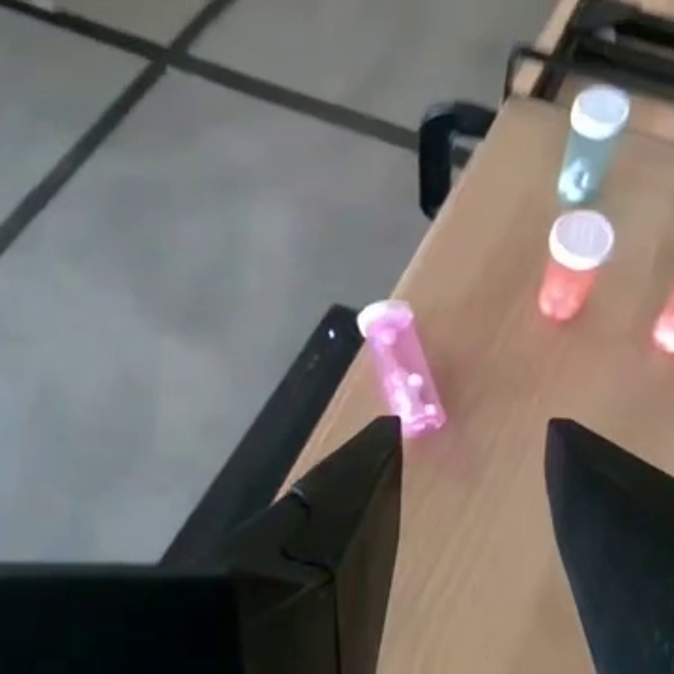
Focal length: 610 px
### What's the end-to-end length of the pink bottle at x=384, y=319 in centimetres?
6.6

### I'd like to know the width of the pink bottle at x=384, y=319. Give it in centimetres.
2.3

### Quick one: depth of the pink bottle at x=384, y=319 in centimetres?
29.0

